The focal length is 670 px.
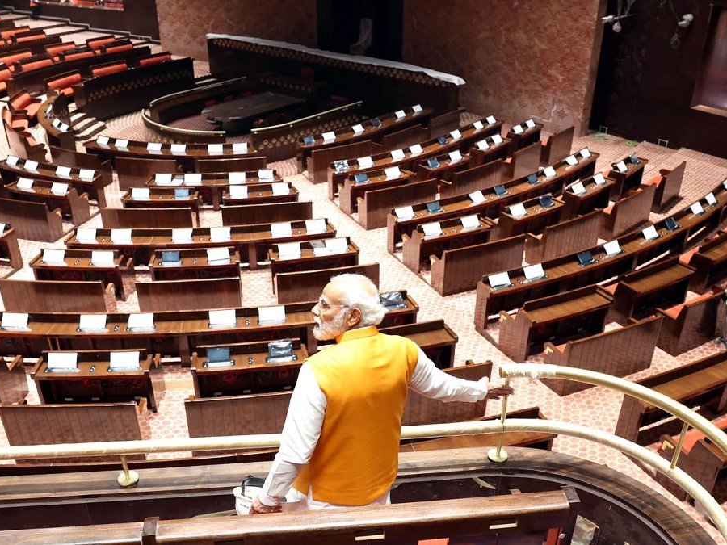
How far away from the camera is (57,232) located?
8.11 metres

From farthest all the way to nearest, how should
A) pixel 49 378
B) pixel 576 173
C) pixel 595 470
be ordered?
1. pixel 576 173
2. pixel 49 378
3. pixel 595 470

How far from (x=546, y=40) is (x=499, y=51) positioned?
1.02 meters

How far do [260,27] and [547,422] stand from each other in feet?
50.5

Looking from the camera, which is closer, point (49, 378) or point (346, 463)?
point (346, 463)

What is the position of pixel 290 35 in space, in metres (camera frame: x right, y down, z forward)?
(-1.73, -5.59, 15.88)

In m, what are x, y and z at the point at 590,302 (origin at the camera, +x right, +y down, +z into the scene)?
(2.00, 0.26, 6.06)

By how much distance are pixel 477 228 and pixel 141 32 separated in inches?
599

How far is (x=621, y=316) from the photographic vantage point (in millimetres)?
6355

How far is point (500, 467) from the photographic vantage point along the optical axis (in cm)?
249

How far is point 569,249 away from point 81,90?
984cm

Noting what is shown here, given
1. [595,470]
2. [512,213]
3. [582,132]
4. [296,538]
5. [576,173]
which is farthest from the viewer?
[582,132]

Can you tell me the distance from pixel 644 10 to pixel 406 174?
4979mm

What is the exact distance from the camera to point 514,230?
761 centimetres

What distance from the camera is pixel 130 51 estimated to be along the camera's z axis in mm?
15122

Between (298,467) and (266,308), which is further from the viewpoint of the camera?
(266,308)

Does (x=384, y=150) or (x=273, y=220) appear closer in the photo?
(x=273, y=220)

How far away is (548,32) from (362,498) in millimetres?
10935

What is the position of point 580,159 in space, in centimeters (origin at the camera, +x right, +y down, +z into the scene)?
(292, -153, 924)

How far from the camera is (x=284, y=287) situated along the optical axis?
21.3 feet

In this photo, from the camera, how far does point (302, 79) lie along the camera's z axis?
14.3m

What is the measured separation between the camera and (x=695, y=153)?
10902mm

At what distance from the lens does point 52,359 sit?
5.14 m
